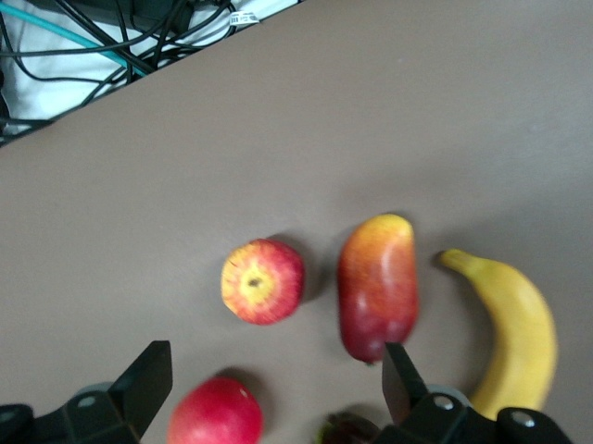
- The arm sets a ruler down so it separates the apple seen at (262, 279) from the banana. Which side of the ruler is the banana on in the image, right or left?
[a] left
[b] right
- b
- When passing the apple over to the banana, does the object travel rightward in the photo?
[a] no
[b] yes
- b
